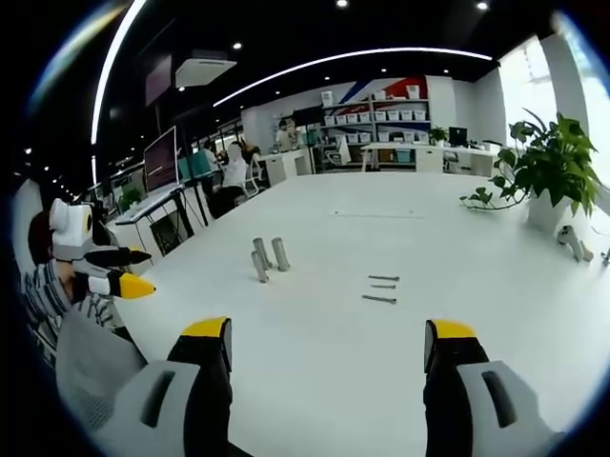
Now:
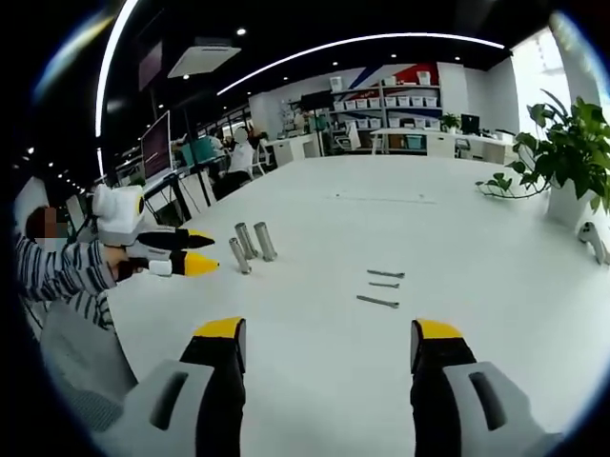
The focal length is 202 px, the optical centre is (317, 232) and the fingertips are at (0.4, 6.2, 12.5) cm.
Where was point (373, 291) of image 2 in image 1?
[375, 291]
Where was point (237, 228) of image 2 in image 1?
[255, 243]
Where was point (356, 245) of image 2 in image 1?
[358, 256]
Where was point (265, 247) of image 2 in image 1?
[280, 259]
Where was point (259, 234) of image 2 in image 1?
[276, 248]
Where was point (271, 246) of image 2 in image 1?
[285, 258]
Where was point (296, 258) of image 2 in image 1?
[307, 268]
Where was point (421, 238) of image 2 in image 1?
[412, 249]
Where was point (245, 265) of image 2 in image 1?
[263, 275]
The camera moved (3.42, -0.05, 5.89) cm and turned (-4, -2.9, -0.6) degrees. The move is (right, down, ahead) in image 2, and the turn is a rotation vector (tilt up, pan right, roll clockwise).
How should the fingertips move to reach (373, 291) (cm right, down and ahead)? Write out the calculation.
Same point in image 1: (375, 291)
Lens distortion: too large to triangulate
Estimated depth ≈ 23.7 cm
Right of the camera ≈ 7.0 cm
Down from the camera ≈ 7.3 cm
Offset = (right, down, depth) - fingertips = (7.0, 7.3, 23.7) - (0.4, 6.2, 12.5) = (6.6, 1.1, 11.2) cm
Would closing now pinch that exact spot? no
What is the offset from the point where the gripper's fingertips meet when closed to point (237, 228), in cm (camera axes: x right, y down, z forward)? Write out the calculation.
Same point in image 1: (255, 243)
Lens distortion: too large to triangulate
Estimated depth ≈ 31.6 cm
Right of the camera ≈ -13.1 cm
Down from the camera ≈ -0.6 cm
Offset = (right, down, depth) - fingertips = (-13.1, -0.6, 31.6) - (0.4, 6.2, 12.5) = (-13.5, -6.8, 19.1) cm
Would closing now pinch that exact spot? no
